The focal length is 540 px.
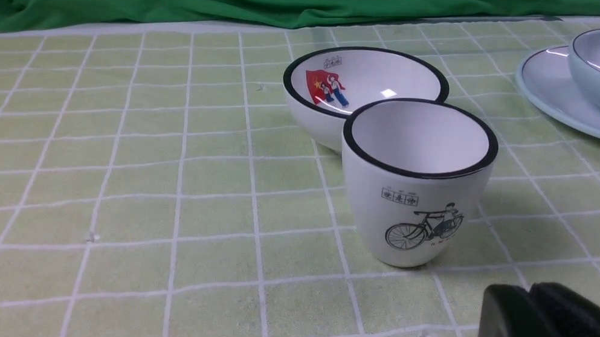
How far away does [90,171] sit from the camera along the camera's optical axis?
1.227 feet

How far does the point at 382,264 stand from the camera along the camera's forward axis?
0.998ft

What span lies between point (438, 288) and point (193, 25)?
41.5cm

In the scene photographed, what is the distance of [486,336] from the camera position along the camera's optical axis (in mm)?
112

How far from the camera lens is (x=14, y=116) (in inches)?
17.05

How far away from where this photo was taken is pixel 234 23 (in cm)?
59.5

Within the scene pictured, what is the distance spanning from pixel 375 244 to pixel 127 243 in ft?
0.467

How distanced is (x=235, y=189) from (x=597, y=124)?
0.277m

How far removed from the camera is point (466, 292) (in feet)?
0.944

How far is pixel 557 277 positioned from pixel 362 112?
0.463ft

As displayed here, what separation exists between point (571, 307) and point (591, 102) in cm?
39.6

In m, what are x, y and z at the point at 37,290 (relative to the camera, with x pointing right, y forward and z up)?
(-0.137, 0.288, -0.064)

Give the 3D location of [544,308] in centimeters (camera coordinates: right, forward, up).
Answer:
(4.6, 10.1, -2.6)

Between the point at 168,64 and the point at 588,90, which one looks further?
the point at 168,64

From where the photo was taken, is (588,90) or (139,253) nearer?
(139,253)

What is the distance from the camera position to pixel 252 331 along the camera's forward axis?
0.267 meters

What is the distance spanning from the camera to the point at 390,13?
602mm

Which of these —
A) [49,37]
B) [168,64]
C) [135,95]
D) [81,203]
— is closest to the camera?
[81,203]

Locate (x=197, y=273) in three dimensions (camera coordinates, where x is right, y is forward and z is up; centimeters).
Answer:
(-5.6, 29.8, -5.8)

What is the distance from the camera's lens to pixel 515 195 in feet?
1.167

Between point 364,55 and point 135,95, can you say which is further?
point 135,95

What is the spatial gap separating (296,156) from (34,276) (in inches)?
7.12

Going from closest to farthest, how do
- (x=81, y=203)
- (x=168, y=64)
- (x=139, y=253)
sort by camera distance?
(x=139, y=253) < (x=81, y=203) < (x=168, y=64)
